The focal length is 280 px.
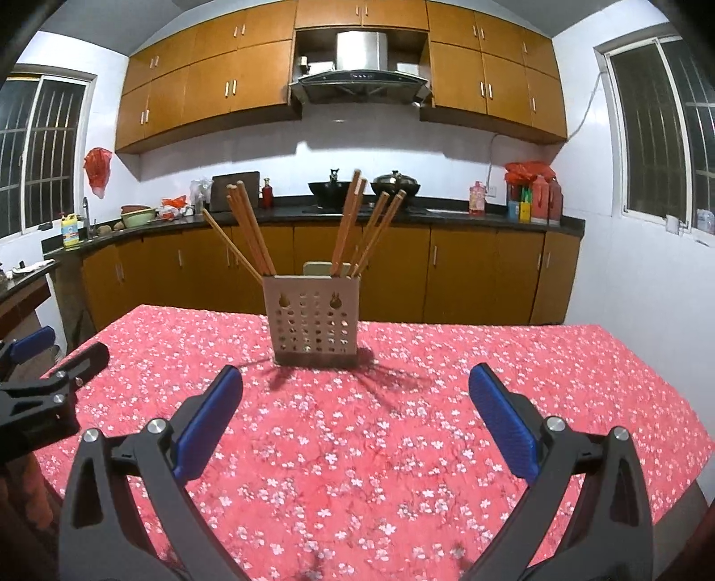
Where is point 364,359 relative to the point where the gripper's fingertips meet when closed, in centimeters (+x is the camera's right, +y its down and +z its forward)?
(1.1, 7.0, 29.4)

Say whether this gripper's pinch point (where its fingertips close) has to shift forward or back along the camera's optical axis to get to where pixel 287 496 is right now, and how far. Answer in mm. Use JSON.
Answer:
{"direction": "forward", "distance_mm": 65}

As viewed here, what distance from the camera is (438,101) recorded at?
1368 mm

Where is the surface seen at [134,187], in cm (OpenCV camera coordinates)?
(-205.5, -96.0, 178.6)

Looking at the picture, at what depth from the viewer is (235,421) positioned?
278 millimetres

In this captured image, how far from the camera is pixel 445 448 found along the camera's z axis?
252mm

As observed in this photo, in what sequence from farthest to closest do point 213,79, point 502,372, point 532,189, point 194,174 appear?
point 194,174
point 532,189
point 213,79
point 502,372

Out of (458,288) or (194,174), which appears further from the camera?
(194,174)

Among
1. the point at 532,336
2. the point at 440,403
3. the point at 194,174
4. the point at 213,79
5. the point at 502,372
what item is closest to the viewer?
the point at 440,403

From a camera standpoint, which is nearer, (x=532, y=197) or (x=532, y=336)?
(x=532, y=336)

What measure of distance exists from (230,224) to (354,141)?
3.493ft

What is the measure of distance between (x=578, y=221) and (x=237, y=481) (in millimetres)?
2196

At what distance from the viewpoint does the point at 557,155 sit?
1546 millimetres

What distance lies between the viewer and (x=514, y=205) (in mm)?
1749

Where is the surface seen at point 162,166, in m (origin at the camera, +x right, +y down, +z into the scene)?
(-1.726, -1.115, 1.809)

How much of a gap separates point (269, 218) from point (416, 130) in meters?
1.261

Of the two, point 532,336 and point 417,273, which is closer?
point 532,336

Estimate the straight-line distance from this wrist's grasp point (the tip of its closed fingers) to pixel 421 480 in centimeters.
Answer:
18.1

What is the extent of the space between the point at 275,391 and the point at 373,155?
187.8 centimetres

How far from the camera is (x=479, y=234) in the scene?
1.455 m

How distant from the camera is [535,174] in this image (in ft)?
5.152

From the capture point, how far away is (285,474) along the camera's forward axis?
0.717ft

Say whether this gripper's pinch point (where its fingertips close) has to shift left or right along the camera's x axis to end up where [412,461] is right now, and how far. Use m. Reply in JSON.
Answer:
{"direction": "right", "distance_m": 0.056}

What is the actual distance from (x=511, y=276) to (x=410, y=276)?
668 millimetres

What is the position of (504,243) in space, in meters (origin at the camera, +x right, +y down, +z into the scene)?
(0.889, -0.289, 1.465)

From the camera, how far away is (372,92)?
147.3 centimetres

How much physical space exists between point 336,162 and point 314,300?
176.7 cm
